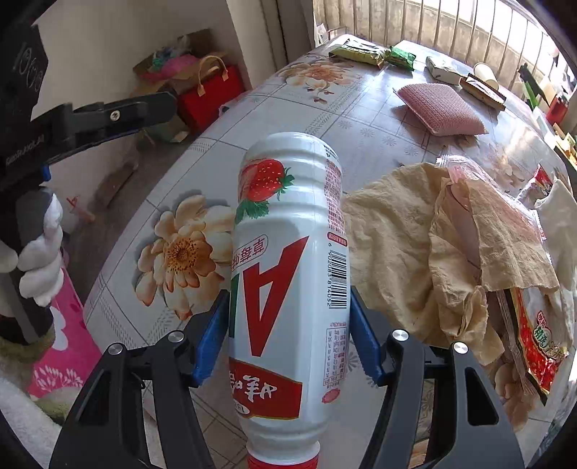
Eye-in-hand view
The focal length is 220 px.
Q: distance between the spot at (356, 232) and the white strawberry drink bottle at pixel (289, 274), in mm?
92 millimeters
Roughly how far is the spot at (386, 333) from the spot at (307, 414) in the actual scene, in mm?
46 millimeters
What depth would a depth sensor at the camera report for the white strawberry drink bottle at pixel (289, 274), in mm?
82 millimeters
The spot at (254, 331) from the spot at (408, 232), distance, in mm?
133 millimeters
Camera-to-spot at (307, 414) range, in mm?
67 millimeters
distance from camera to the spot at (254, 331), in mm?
78 millimeters
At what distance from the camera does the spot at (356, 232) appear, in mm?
157 millimeters
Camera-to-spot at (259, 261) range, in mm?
87 millimeters
